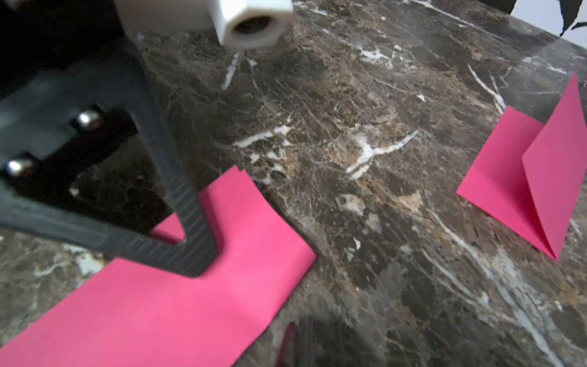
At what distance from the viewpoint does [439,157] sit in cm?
16.9

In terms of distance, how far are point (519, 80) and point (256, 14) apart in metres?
0.271

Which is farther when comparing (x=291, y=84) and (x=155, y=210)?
(x=291, y=84)

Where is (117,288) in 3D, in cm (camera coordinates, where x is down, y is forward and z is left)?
(3.9, 10.3, 7.0)

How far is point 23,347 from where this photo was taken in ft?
0.301

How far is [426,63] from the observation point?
0.239m

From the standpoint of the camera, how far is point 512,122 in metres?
0.196

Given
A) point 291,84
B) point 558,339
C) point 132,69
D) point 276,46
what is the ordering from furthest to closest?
point 276,46 > point 291,84 > point 558,339 > point 132,69

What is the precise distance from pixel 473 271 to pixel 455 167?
0.218 ft

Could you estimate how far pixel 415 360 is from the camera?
0.336ft

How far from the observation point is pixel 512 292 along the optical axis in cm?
12.1

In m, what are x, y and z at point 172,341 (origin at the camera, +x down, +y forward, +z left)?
(0.056, 0.098, 0.046)

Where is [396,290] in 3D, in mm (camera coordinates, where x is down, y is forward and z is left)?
(47, 118, -49)

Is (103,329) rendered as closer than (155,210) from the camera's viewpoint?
Yes

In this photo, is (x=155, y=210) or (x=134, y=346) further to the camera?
(x=155, y=210)

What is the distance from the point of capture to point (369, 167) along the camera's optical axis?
15.9 centimetres

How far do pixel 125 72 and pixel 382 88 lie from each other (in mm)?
184

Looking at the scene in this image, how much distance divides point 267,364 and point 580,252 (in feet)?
0.580

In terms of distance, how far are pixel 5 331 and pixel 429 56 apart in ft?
1.092

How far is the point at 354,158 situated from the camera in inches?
6.42

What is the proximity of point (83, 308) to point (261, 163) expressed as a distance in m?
0.100

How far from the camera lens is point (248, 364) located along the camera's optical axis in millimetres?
98

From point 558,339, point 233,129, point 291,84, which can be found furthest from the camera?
point 291,84
